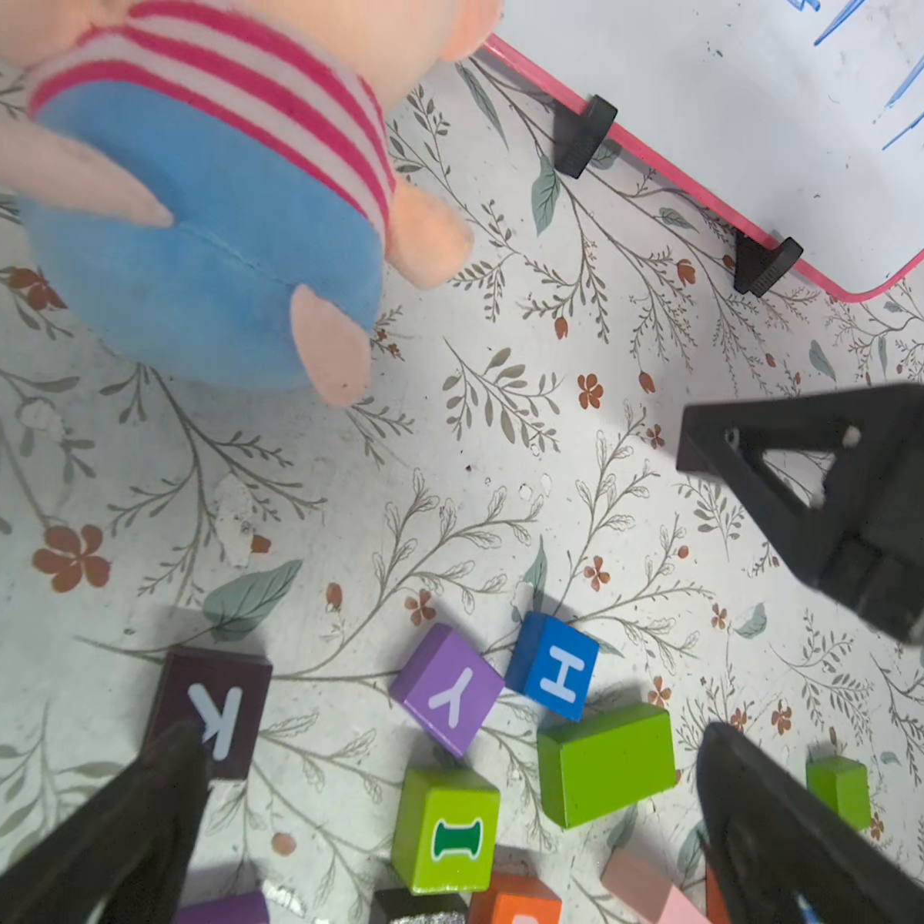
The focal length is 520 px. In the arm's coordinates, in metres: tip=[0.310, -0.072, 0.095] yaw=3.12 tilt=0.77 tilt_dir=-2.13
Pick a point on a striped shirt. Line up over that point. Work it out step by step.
Striped shirt: pixel (189, 49)
Going straight down, the gripper lands at: (346, 663)
Error right in the image ≈ -0.056 m
Error up in the image ≈ 0.133 m
Image right, in the arm's axes = (cos(yaw), sin(yaw)) = (cos(3.12), sin(3.12)) = (-1.000, 0.022)
Image up, in the arm's axes = (-sin(yaw), cos(yaw)) = (-0.022, -1.000)
Move = error right × image right + error up × image up = -0.056 × (-1.000, 0.022) + 0.133 × (-0.022, -1.000) = (0.053, -0.134) m
Goal = tip + move = (0.310, -0.072) + (0.053, -0.134) = (0.363, -0.206) m
Distance to move = √(0.053² + (-0.134)²) = 0.144 m
Lined up already (within 0.02 m)? 0.144 ≥ 0.02, so no
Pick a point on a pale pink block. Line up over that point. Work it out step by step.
Pale pink block: pixel (636, 883)
Going straight down, the gripper lands at: (346, 663)
Error right in the image ≈ 0.112 m
Error up in the image ≈ -0.084 m
Image right, in the arm's axes = (cos(yaw), sin(yaw)) = (cos(3.12), sin(3.12)) = (-1.000, 0.022)
Image up, in the arm's axes = (-sin(yaw), cos(yaw)) = (-0.022, -1.000)
Move = error right × image right + error up × image up = 0.112 × (-1.000, 0.022) + (-0.084) × (-0.022, -1.000) = (-0.110, 0.086) m
Goal = tip + move = (0.310, -0.072) + (-0.110, 0.086) = (0.200, 0.014) m
Distance to move = √((-0.110)² + 0.086²) = 0.140 m
Lined up already (within 0.02 m)? 0.140 ≥ 0.02, so no
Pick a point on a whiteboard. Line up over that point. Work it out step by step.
Whiteboard: pixel (847, 117)
Going straight down, the gripper lands at: (346, 663)
Error right in the image ≈ 0.224 m
Error up in the image ≈ 0.232 m
Image right, in the arm's axes = (cos(yaw), sin(yaw)) = (cos(3.12), sin(3.12)) = (-1.000, 0.022)
Image up, in the arm's axes = (-sin(yaw), cos(yaw)) = (-0.022, -1.000)
Move = error right × image right + error up × image up = 0.224 × (-1.000, 0.022) + 0.232 × (-0.022, -1.000) = (-0.229, -0.227) m
Goal = tip + move = (0.310, -0.072) + (-0.229, -0.227) = (0.081, -0.299) m
Distance to move = √((-0.229)² + (-0.227)²) = 0.322 m
Lined up already (within 0.02 m)? 0.322 ≥ 0.02, so no
